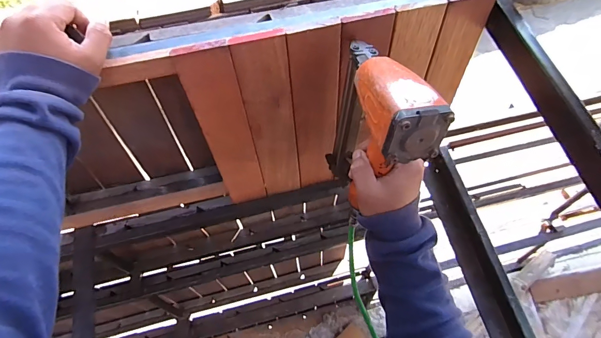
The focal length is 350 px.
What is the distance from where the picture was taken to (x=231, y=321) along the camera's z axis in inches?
44.19

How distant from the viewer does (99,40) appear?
1.179 ft

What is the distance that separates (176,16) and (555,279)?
5.391 ft

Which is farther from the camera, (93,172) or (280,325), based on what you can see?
(280,325)

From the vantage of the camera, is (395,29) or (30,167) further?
(395,29)

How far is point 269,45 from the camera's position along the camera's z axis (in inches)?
15.75

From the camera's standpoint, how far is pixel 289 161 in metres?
0.590

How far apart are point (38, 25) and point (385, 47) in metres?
0.377

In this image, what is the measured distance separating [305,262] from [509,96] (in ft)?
2.446

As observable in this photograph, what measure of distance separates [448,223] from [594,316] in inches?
49.47

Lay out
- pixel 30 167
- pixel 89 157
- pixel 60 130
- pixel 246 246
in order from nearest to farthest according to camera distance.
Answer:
1. pixel 30 167
2. pixel 60 130
3. pixel 89 157
4. pixel 246 246

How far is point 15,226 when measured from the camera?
0.901 ft

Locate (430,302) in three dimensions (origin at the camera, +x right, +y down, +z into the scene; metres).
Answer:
(0.146, 0.150, 0.390)

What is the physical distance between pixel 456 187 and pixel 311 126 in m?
0.299

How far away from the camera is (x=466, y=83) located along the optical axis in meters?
0.817

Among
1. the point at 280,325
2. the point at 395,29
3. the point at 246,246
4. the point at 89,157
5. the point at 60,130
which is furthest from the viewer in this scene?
the point at 280,325

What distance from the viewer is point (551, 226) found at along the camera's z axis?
1.215 meters

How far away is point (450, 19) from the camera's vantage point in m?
0.436

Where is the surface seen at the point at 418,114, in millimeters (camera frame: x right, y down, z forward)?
(98, -45, 287)

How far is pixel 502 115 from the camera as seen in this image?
28.91 inches

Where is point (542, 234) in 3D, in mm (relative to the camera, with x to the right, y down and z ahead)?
(865, 234, 1234)

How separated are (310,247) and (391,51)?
1.849 ft

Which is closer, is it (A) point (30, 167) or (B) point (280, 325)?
(A) point (30, 167)
